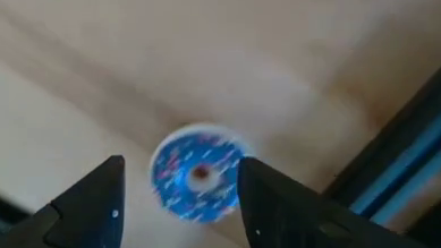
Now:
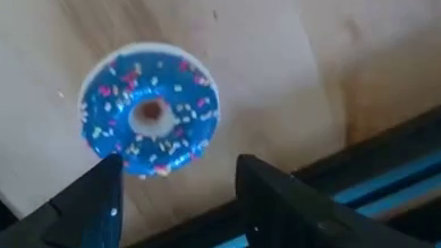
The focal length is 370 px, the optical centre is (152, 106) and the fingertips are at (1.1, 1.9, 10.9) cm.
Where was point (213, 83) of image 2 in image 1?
[232, 136]
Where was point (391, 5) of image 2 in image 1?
[341, 20]
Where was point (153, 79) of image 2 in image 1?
[188, 155]
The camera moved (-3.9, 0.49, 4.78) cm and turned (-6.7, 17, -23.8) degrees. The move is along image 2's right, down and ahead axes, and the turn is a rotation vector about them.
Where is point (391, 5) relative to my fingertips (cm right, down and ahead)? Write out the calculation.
In image 1: (341, 20)
Lens distortion: small
Corrected for the turn = (341, 20) rotated by (6.7, -17, 23.8) degrees = (247, 42)
Parallax in x = 247 - 391 = -144 px
Pixels from centre = 247 - 152 = 95 px
Depth = (focal length * move right - pixels from centre * move ahead) / parallax = (370 * (-3.9) - 95 * 4.78) / (-144) = (-1443 - 454.1) / (-144) = -1897.1 / (-144) = 13.2 cm
Right of the camera = (x - centre x) * depth / focal length = (391 - 152) * 13.2 / 370 = 8.5 cm
Down from the camera = (y - centre y) * depth / focal length = (5 - 106) * 13.2 / 370 = -3.6 cm
Offset = (right, down, depth) - fingertips = (8.5, -3.6, 13.2) - (1.1, 1.9, 10.9) = (7.4, -5.5, 2.3) cm
Between the fingers? no
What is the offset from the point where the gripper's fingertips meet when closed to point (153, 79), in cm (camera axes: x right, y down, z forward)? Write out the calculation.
In image 1: (188, 155)
Lens distortion: small
Corrected for the turn = (188, 155) rotated by (6.7, -17, 23.8) degrees = (66, 101)
Parallax in x = 66 - 153 = -87 px
Pixels from centre = 66 - 152 = -86 px
Depth = (focal length * move right - pixels from centre * move ahead) / parallax = (370 * (-3.9) - (-86) * 4.78) / (-87) = (-1443 - (-411.08)) / (-87) = -1031.92 / (-87) = 11.9 cm
Right of the camera = (x - centre x) * depth / focal length = (153 - 152) * 11.9 / 370 = 0.0 cm
Down from the camera = (y - centre y) * depth / focal length = (79 - 106) * 11.9 / 370 = -0.9 cm
Offset = (right, down, depth) - fingertips = (0.0, -0.9, 11.9) - (1.1, 1.9, 10.9) = (-1.1, -2.8, 1.0) cm
Between the fingers? no
